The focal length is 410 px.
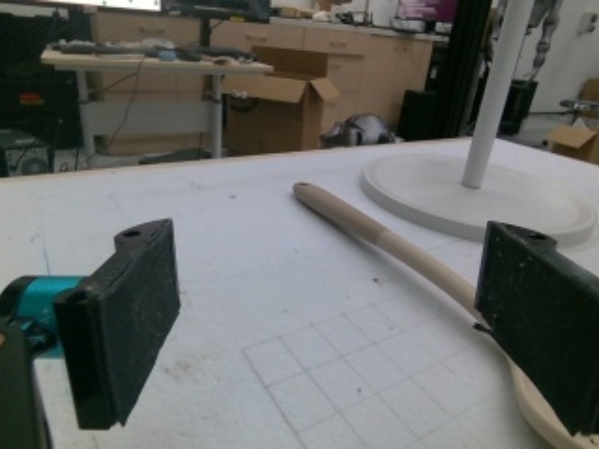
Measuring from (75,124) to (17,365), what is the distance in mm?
2862

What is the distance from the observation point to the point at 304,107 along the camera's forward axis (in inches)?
91.79

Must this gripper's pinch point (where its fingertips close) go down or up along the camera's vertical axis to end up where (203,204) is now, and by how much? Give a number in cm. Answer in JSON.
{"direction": "up", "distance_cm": 2.4}

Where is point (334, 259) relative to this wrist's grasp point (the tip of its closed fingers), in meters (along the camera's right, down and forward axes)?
(0.017, 0.016, 0.160)

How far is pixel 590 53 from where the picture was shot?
4171 millimetres

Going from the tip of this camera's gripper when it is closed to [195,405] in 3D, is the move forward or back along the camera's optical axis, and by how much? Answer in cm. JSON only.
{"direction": "forward", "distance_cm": 4.6}

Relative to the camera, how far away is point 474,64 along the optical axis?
1.50 metres

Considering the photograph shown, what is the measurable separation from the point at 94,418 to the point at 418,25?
386.1 centimetres

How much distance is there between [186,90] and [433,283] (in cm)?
226.1

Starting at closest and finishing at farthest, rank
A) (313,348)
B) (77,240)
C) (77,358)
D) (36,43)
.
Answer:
(77,358)
(313,348)
(77,240)
(36,43)

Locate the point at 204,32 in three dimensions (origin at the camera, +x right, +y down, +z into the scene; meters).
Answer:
(-0.472, -0.956, 2.003)

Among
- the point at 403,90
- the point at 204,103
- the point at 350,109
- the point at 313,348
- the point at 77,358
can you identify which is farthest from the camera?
the point at 403,90

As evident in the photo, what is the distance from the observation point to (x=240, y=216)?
32.2 cm

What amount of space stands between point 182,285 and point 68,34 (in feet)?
8.90

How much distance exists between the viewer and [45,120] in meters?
2.45

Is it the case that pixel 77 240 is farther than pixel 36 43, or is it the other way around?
pixel 36 43

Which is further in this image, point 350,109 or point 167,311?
point 350,109

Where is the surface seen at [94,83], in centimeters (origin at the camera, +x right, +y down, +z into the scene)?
(-112.6, -77.6, 218.7)

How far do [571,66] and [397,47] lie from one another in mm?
2278

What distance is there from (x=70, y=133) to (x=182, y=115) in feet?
3.25

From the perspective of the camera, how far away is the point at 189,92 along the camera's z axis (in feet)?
7.39

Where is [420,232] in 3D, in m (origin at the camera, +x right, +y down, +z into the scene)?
(0.095, 0.007, 0.323)

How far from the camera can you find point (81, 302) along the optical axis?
6.3 centimetres

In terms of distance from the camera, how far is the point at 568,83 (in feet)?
14.18

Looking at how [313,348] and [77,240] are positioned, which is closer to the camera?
[313,348]

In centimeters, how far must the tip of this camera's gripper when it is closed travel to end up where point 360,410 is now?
8.7

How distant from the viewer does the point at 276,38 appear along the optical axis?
105.40 inches
